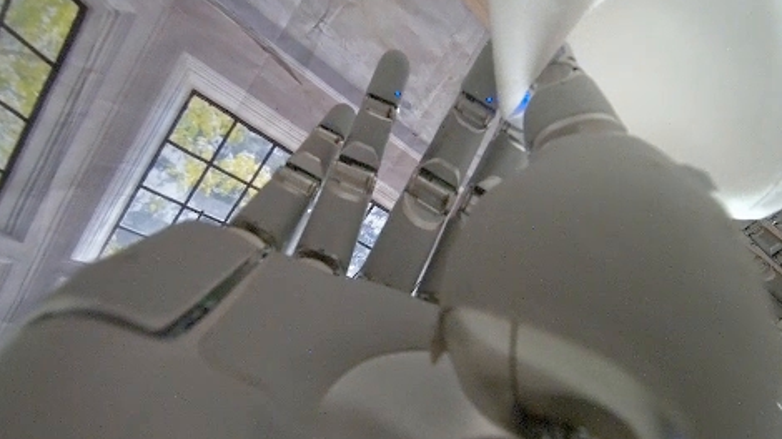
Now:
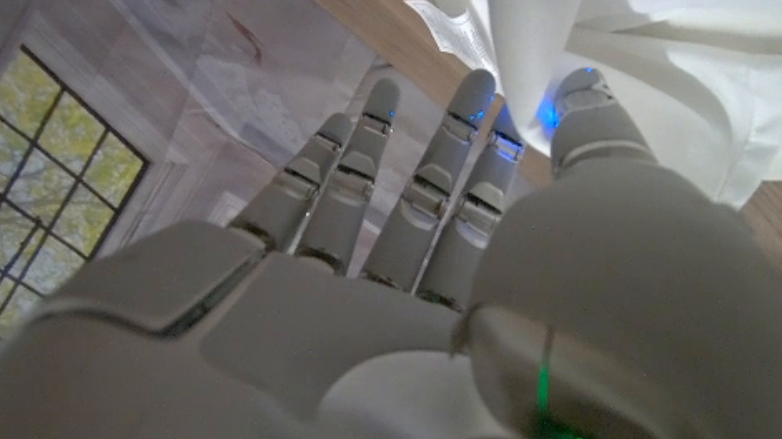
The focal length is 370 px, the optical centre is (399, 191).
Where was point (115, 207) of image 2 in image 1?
[52, 61]
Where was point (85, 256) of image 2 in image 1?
[25, 118]
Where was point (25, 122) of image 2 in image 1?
out of view
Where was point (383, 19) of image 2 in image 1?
out of view
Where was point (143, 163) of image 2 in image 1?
[80, 9]
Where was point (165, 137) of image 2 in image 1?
out of view
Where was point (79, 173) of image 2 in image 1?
out of view
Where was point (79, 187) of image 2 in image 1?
[1, 31]
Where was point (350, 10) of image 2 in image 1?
out of view
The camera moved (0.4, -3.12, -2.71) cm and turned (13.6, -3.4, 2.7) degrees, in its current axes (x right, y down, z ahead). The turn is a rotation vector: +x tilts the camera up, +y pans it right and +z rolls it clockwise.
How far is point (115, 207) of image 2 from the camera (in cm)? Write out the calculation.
Match in image 1: (52, 61)
Lens distortion: small, but non-square pixels can throw off triangulation
Depth by eye ≈ 46.2 cm
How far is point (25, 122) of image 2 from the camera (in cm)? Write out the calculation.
Match in image 1: out of view, so can't triangulate
Depth by eye ≈ 42.0 cm
